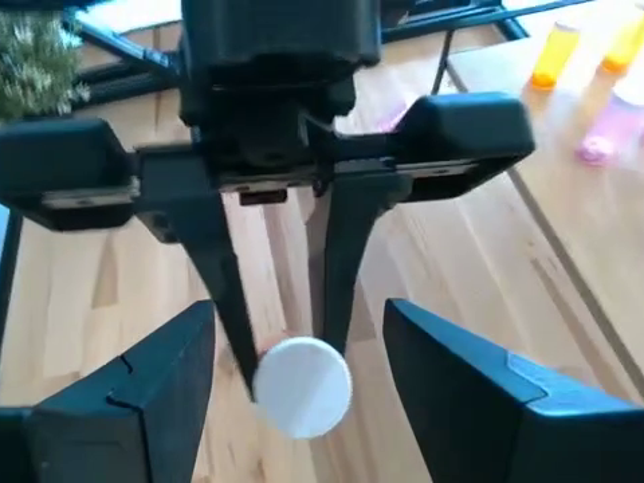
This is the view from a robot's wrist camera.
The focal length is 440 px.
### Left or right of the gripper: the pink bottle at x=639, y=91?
right

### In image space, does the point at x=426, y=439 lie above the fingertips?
no

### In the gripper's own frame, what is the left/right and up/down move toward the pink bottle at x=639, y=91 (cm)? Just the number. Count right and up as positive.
(23.9, 4.8)

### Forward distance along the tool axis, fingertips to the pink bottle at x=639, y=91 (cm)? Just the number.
21.0

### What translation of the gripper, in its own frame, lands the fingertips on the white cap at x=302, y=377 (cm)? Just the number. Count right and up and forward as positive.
(0.0, -1.9, 0.1)

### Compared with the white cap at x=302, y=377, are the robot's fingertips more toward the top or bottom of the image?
top

